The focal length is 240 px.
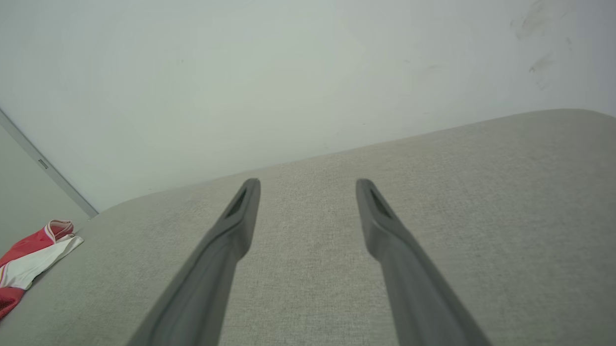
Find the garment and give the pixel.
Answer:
[25, 263]

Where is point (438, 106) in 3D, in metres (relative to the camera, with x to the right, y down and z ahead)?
(0.299, -0.153, 0.550)

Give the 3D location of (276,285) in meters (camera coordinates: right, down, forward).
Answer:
(-0.033, 0.117, 0.251)

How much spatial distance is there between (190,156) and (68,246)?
348 millimetres

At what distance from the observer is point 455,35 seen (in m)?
0.472

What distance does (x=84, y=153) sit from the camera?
769 mm

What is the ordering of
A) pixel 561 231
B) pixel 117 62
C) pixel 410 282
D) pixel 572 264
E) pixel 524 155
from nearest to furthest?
pixel 410 282 < pixel 572 264 < pixel 561 231 < pixel 524 155 < pixel 117 62

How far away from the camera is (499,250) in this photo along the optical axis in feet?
0.695

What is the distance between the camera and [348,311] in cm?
20.9

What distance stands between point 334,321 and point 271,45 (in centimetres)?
52.9

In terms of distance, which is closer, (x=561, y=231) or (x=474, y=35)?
(x=561, y=231)

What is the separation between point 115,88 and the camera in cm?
62.8

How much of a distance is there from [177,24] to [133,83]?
212 millimetres

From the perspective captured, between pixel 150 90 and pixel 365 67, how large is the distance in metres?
0.546

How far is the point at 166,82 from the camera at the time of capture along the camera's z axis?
600mm

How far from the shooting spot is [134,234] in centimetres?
43.6

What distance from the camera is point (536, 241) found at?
20.7 centimetres

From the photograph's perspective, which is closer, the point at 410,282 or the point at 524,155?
the point at 410,282
